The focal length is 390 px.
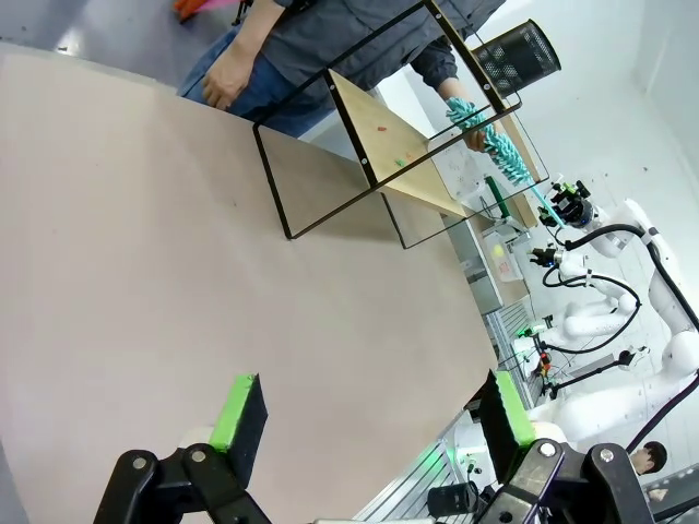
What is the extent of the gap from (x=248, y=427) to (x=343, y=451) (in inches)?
16.03

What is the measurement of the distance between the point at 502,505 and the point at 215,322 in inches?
15.23

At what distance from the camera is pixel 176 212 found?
0.429 meters

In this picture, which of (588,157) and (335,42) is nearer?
(335,42)

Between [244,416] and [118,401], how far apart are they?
0.248 m

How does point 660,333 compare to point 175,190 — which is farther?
point 660,333

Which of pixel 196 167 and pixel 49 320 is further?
pixel 196 167

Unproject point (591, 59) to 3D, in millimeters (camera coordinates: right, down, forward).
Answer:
(1659, -1583, 2132)

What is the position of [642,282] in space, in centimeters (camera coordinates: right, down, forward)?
(191.2, -0.3, 216.6)

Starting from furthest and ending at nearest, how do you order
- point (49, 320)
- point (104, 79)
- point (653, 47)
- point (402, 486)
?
point (653, 47) → point (402, 486) → point (104, 79) → point (49, 320)

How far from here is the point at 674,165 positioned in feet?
6.775

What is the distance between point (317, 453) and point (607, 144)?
9.586 ft

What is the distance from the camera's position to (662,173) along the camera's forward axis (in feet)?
6.936

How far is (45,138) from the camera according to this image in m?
0.303

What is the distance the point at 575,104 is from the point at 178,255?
3066 mm

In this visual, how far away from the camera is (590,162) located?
7.921ft

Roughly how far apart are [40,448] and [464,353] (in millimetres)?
965

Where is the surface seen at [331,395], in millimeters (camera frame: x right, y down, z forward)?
(-35, 153, 518)

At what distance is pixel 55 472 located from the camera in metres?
0.209

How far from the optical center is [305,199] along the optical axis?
0.684 m

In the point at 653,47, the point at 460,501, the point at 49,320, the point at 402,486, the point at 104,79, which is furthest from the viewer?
the point at 653,47

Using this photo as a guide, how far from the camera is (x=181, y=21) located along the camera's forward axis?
1.570 metres

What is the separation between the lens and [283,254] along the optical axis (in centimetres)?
56.7
